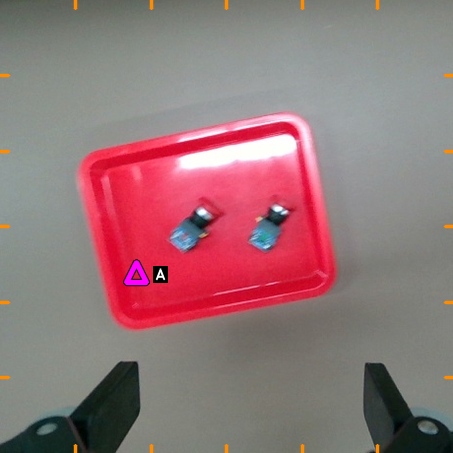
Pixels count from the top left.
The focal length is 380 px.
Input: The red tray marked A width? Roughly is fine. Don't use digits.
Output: Thirty-three centimetres.
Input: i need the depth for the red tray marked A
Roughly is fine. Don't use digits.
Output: Fifty-eight centimetres.
